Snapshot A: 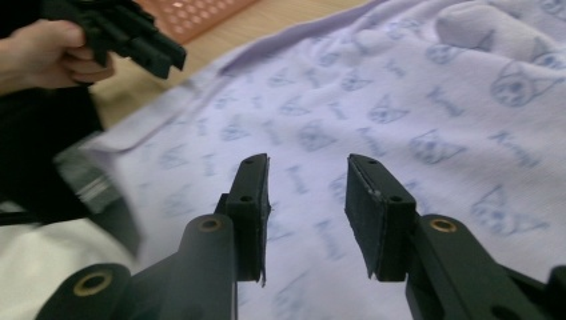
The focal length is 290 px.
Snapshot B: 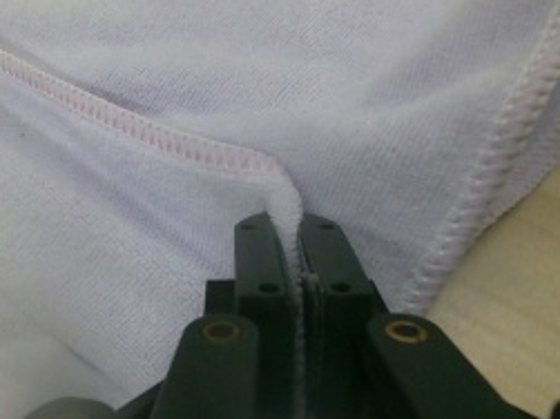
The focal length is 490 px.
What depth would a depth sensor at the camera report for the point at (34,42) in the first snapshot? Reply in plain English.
The depth is 287 millimeters.
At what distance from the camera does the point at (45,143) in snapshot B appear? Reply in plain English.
Roughly 150 millimeters from the viewpoint.
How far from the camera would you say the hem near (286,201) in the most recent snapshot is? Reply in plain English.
About 112 millimeters from the camera.
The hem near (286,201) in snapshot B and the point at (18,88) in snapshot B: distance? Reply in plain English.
It comes to 109 millimeters.
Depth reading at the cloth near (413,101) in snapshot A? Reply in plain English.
Close to 227 millimeters.
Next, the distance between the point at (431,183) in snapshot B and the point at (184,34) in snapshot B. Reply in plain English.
Best guess: 97 millimeters.
